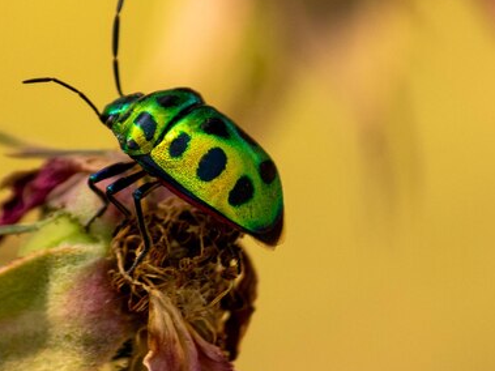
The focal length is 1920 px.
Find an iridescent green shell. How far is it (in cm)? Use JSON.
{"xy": [201, 157], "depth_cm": 11.4}
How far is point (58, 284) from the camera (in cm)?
11.5
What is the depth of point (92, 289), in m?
0.12
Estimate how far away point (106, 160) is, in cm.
12.2
